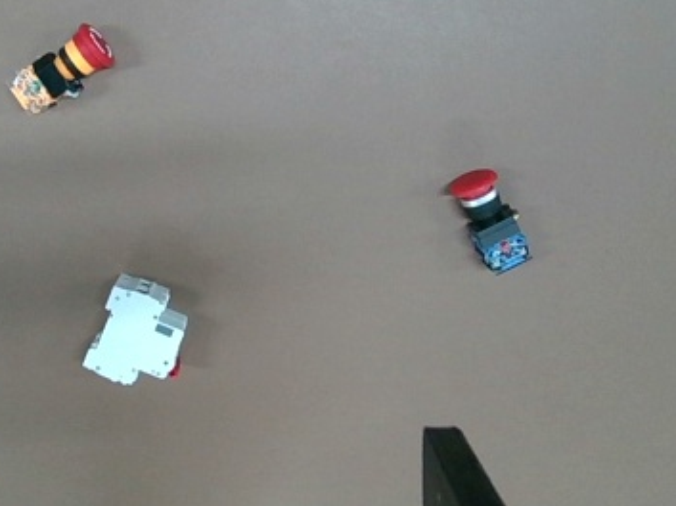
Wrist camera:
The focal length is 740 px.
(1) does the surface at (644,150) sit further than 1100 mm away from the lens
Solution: no
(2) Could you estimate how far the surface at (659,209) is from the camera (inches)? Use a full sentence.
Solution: Relative to the camera, the surface at (659,209) sits at a depth of 25.0 in.
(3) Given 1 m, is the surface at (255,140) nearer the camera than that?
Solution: yes
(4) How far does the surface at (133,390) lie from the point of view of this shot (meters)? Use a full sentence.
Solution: The camera is separated from the surface at (133,390) by 0.630 m.
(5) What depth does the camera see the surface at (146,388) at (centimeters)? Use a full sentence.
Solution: The depth of the surface at (146,388) is 63.1 cm.
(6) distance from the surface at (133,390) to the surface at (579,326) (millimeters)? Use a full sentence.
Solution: Measured point to point, the surface at (133,390) and the surface at (579,326) are 380 mm apart.
